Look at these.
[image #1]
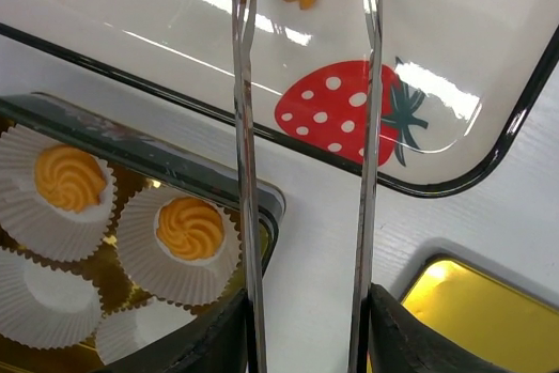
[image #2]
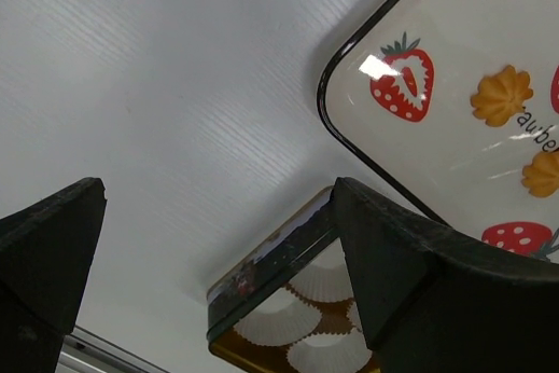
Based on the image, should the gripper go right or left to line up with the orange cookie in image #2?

Right.

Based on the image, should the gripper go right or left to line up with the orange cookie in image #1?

Left.

